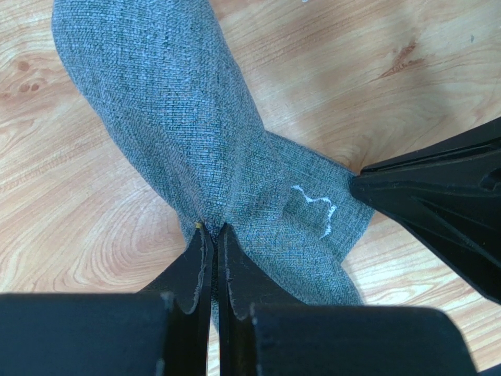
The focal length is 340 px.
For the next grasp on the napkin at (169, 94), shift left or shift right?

left

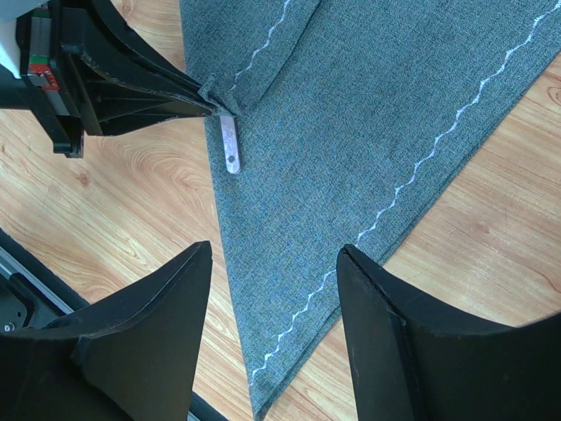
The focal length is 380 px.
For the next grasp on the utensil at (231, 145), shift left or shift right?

left

